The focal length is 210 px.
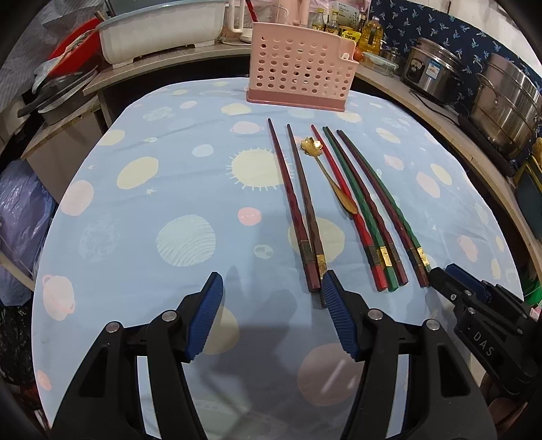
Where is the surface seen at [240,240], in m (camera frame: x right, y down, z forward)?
(-0.024, 0.016, 0.157)

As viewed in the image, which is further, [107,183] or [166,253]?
[107,183]

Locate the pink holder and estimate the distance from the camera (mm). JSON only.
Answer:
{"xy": [299, 73], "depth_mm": 274}

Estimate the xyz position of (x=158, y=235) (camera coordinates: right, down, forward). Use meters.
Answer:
(-0.091, 0.013, 0.150)

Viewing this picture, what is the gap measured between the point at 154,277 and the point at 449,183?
42.0 centimetres

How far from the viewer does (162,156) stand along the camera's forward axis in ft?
0.681

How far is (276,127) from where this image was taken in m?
0.263

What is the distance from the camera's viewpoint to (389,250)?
162 mm

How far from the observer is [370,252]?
158 mm

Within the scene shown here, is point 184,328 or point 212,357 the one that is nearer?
point 184,328

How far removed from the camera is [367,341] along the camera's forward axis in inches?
2.47

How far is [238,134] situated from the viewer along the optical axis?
0.244m

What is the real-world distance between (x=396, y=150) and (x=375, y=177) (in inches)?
4.46

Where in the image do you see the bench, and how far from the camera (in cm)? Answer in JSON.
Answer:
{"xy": [135, 210], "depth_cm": 16.1}

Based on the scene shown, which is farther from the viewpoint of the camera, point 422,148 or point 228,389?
point 422,148

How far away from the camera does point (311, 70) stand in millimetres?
270

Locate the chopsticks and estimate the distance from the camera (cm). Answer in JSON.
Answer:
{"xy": [362, 230], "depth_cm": 17.1}

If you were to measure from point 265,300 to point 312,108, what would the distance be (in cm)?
31.9

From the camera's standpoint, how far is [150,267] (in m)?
0.134

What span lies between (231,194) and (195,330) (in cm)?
13.1

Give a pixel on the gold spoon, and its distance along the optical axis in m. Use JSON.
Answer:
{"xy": [326, 172], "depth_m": 0.217}
